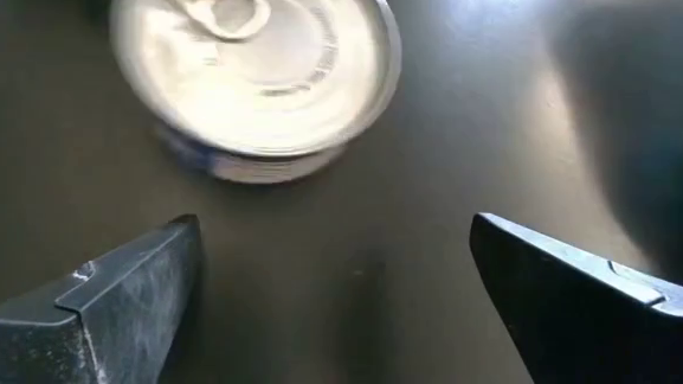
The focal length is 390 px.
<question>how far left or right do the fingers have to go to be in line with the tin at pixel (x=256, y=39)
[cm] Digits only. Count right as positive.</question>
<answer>-2.7</answer>
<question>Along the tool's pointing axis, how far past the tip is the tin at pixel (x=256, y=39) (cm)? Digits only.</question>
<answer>2.9</answer>
